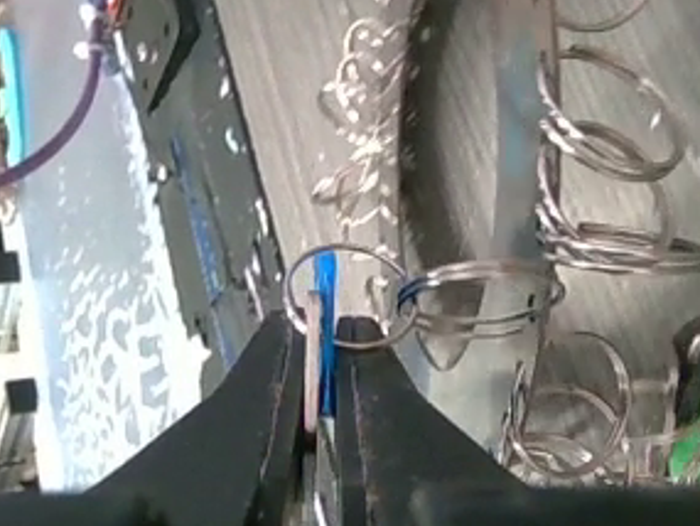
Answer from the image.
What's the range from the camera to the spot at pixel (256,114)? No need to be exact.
35 cm
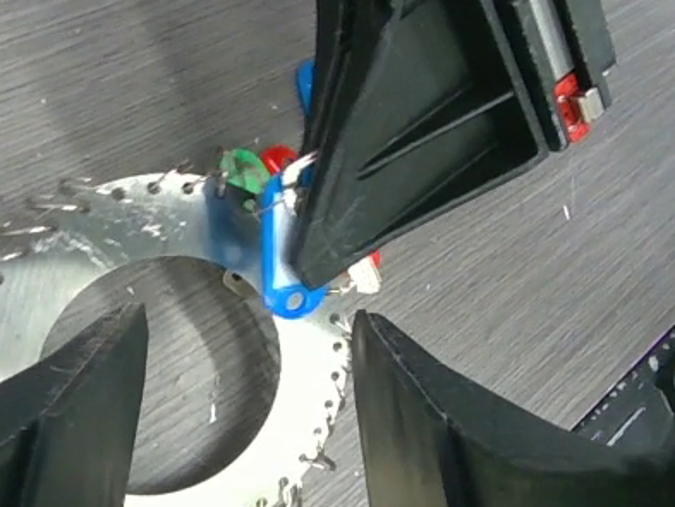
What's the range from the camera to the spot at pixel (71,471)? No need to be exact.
8 cm
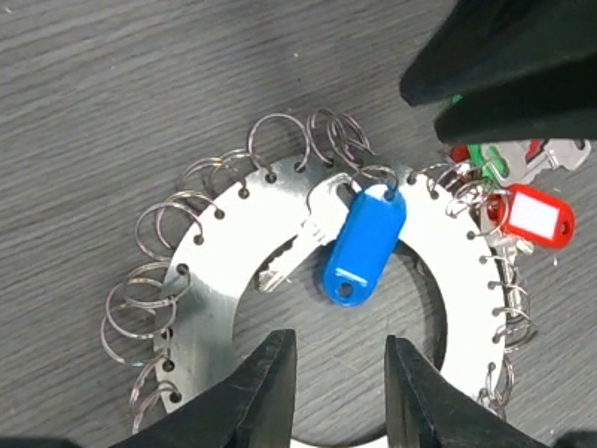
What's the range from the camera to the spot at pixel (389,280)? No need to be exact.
23 cm
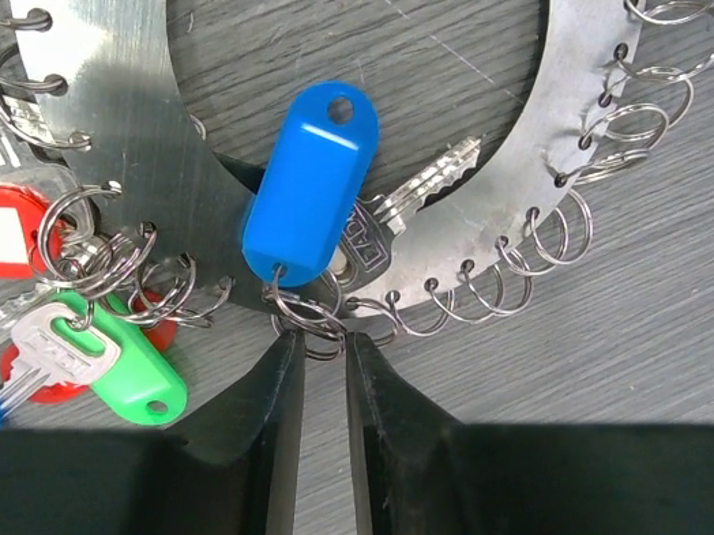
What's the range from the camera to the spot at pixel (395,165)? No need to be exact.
14 cm
